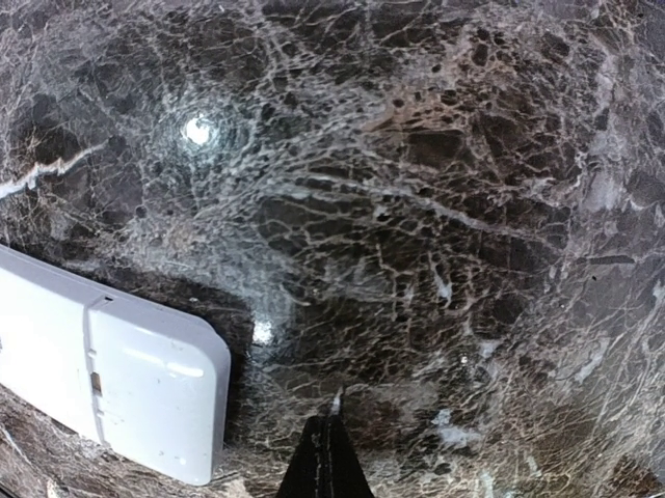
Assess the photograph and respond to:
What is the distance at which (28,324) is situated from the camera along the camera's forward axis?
0.082m

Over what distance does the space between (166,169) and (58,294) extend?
4.7 centimetres

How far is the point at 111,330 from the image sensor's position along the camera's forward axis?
7.9 centimetres

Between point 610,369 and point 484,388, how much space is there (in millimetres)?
45

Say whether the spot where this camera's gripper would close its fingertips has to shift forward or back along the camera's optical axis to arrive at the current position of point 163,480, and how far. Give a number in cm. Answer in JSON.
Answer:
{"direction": "forward", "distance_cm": 1.9}

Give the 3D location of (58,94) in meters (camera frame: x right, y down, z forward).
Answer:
(-0.084, -0.049, 0.084)

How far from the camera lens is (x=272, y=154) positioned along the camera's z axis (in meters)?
0.081

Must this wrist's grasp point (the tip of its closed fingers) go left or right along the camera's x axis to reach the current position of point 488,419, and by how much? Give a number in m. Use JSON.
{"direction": "right", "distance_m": 0.049}

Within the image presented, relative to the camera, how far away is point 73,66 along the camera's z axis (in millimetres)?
81

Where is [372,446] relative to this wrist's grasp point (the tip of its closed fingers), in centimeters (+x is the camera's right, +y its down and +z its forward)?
(1.5, 0.7, 0.2)

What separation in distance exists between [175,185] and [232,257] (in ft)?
0.079

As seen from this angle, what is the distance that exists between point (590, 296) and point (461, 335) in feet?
0.129

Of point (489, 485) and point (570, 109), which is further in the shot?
point (489, 485)

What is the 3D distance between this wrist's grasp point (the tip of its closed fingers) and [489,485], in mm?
64

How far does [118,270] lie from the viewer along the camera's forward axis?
0.093 metres

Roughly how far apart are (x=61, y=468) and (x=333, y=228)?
18.7 cm

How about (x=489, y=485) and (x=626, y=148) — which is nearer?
(x=626, y=148)

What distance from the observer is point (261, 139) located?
3.16 inches

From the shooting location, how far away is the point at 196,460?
8.5cm

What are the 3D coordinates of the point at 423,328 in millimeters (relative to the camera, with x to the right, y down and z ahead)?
(25, 20, 85)

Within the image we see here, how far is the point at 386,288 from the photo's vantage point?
84 millimetres

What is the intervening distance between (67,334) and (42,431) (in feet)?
0.326

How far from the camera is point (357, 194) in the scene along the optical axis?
0.080 meters

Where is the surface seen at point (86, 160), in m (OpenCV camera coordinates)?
(-0.070, -0.026, 0.087)
